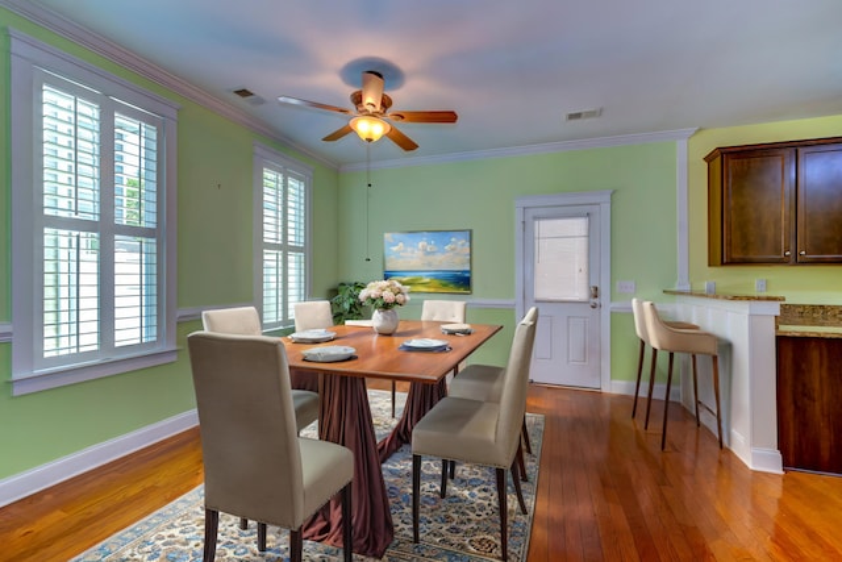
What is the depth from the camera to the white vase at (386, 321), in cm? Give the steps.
Edge pixels: (371, 321), (399, 321)
Actual span parallel to the image plane ≈ 18.0 cm
Span in the image = 399 - 371 = 28 px
Focal length ≈ 390 px
Distance = focal length × actual span / span in the image = 390 × 18.0 / 28 = 250.7 cm
